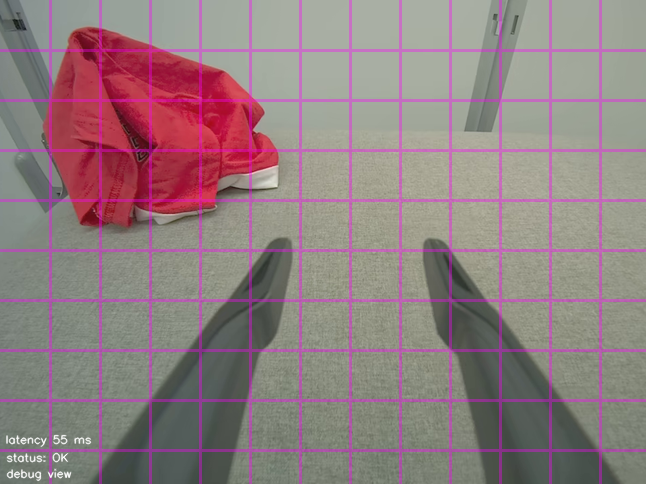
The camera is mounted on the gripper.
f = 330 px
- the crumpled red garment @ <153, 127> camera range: 25.6 centimeters.
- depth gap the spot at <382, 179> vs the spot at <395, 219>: 5.1 centimeters.
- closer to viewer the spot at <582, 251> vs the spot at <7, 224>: The spot at <582, 251>.
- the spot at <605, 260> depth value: 22.6 centimeters.
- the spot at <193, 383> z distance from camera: 6.6 centimeters.
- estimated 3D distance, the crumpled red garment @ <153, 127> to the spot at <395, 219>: 20.2 centimeters.
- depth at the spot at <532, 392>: 6.0 centimeters.
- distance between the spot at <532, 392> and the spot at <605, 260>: 23.8 centimeters.
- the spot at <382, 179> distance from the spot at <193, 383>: 28.2 centimeters.
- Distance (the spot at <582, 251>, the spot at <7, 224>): 88.5 centimeters.
